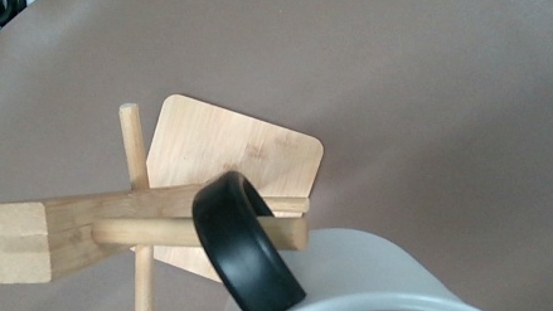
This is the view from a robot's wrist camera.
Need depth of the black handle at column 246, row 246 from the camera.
approx. 12.0 cm
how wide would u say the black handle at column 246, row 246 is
approx. 1.6 cm
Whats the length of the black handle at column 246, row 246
approx. 3.9 cm
